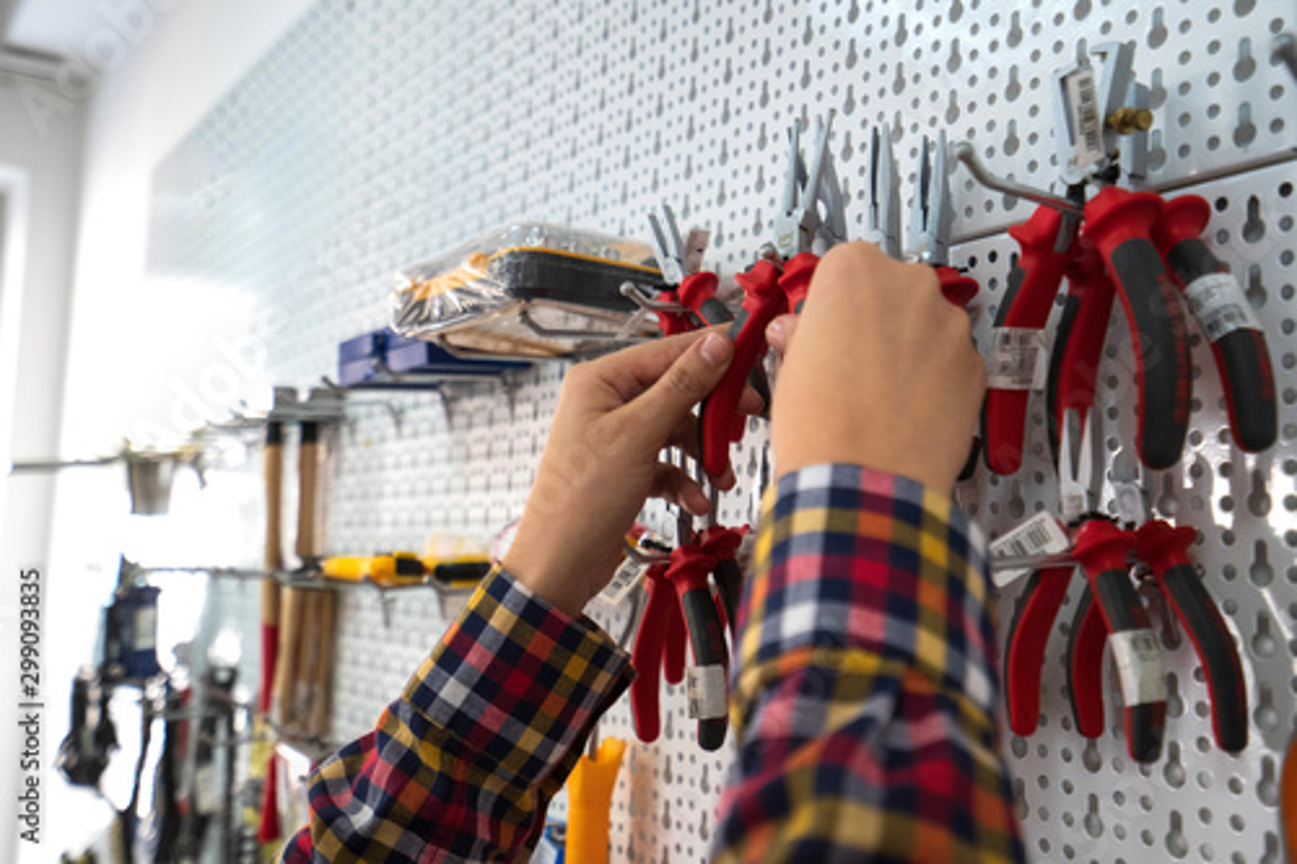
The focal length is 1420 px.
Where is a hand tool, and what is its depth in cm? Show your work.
Location: (1108, 242)
Opposite edges: (1103, 45), (1140, 455)
Apparent size = sqrt((1140 - 1103)^2 + (455 - 45)^2) = 412 px
Physical size ≈ 17.0 cm
Depth = focal length * physical size / apparent size = 1420 * 17.0 / 412 = 58.6 cm
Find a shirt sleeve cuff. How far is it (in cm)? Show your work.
Location: (872, 577)
Opposite edges: (761, 528), (994, 631)
Apparent size = sqrt((994 - 761)^2 + (631 - 528)^2) = 255 px
Physical size ≈ 8.3 cm
Depth = focal length * physical size / apparent size = 1420 * 8.3 / 255 = 46.2 cm
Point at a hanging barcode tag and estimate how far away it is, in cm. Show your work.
Location: (1085, 118)
Opposite edges: (1080, 71), (1088, 164)
Apparent size = sqrt((1088 - 1080)^2 + (164 - 71)^2) = 93 px
Physical size ≈ 3.9 cm
Depth = focal length * physical size / apparent size = 1420 * 3.9 / 93 = 59.5 cm
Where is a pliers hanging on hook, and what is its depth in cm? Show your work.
Location: (776, 284)
Opposite edges: (706, 470), (831, 115)
Apparent size = sqrt((831 - 706)^2 + (470 - 115)^2) = 376 px
Physical size ≈ 17.5 cm
Depth = focal length * physical size / apparent size = 1420 * 17.5 / 376 = 66.1 cm
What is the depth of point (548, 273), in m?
0.80
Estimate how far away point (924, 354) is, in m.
0.50
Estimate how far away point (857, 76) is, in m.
0.78
